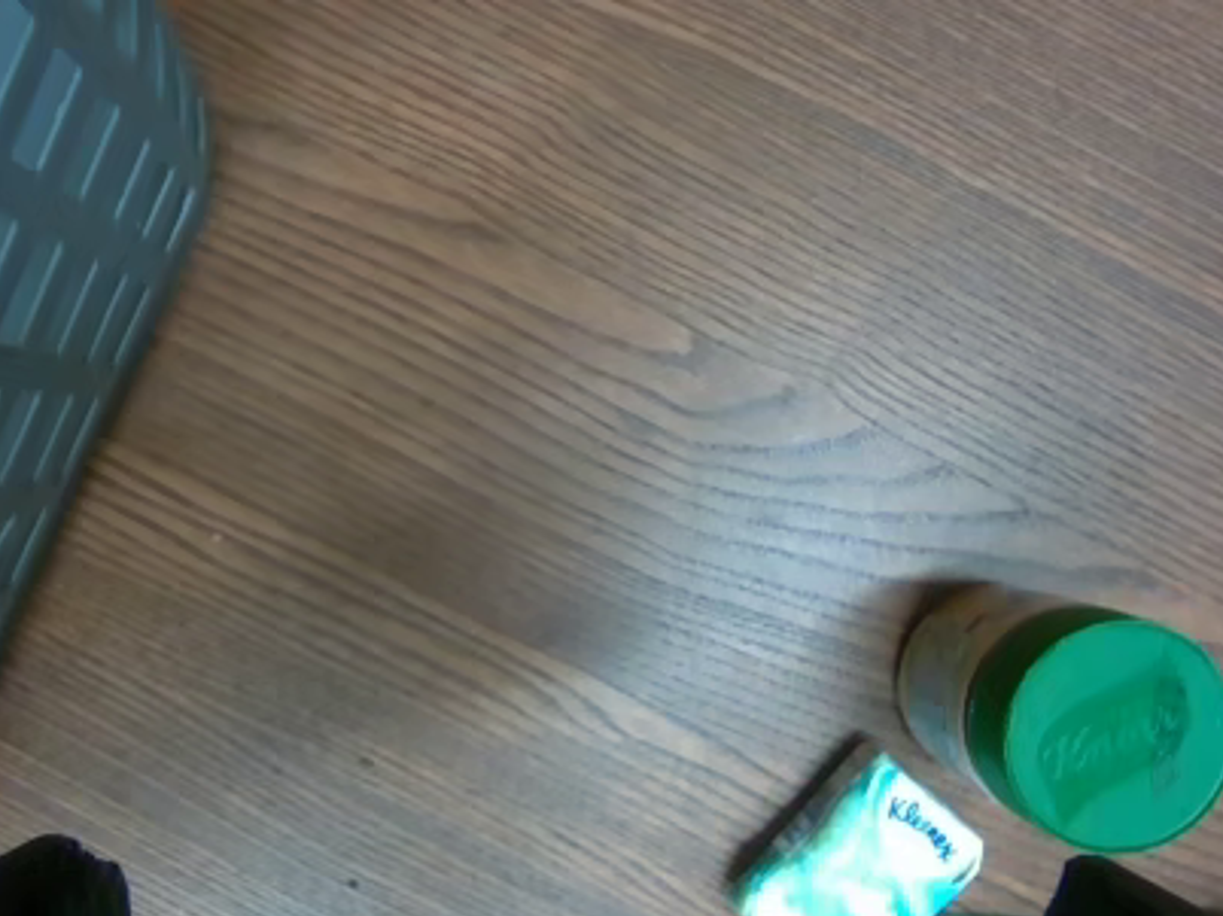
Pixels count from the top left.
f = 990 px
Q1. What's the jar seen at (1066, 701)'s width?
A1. about 6.1 cm

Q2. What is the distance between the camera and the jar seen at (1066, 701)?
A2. about 26.5 cm

